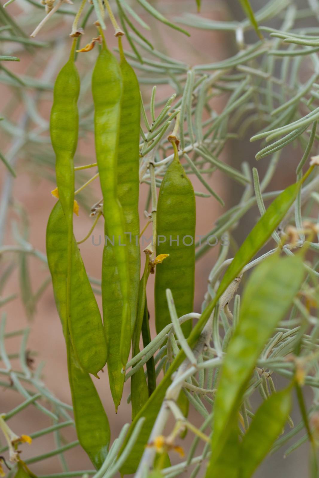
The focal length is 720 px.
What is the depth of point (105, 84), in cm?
12.1
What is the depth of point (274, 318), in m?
0.098
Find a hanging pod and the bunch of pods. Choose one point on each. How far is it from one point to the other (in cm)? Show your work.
Hanging pod: pixel (117, 204), depth ≈ 11.9 cm
Bunch of pods: pixel (117, 255), depth ≈ 11.9 cm
Difference across the image ≈ 0.9 cm
Depth difference = 11.9 − 11.9 = 0.0 cm
Distance = √(difference across the image² + depth difference²) = √(0.9² + 0.0²) = 0.9 cm
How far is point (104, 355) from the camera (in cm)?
12.9
